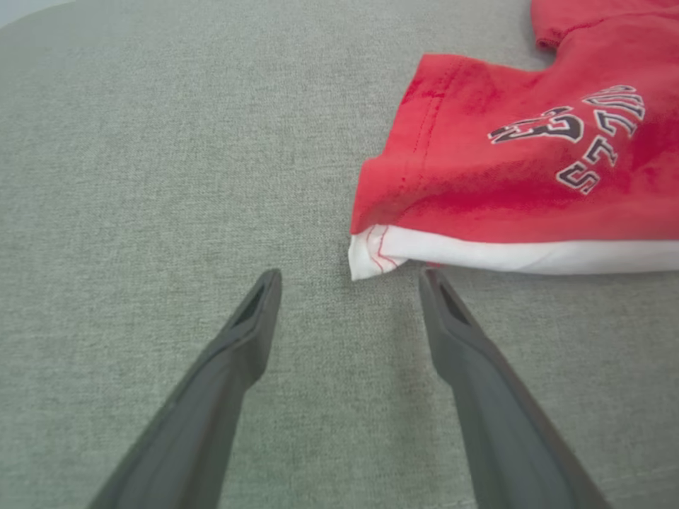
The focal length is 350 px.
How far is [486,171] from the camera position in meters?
0.12

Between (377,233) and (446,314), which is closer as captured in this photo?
(446,314)

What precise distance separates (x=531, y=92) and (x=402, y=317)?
14.4 cm

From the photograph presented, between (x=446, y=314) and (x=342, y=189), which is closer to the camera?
(x=446, y=314)

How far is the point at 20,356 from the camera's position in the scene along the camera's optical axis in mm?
118

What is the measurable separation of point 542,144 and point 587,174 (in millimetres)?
26

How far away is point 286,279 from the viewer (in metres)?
0.13

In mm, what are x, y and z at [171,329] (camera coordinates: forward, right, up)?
(124, -61, -27)

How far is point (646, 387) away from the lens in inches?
4.52

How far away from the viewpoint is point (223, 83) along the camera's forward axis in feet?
0.66

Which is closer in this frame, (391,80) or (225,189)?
(225,189)

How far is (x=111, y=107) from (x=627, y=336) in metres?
0.27

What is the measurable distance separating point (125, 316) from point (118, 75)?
16.8 cm

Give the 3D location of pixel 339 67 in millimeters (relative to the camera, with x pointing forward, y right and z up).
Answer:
(209, 0, 113)

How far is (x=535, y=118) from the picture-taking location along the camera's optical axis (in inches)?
5.54

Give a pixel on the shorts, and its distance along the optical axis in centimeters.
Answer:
[566, 141], 12.6 centimeters

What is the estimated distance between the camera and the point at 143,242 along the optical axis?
14.1 centimetres

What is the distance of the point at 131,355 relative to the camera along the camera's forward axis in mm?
119
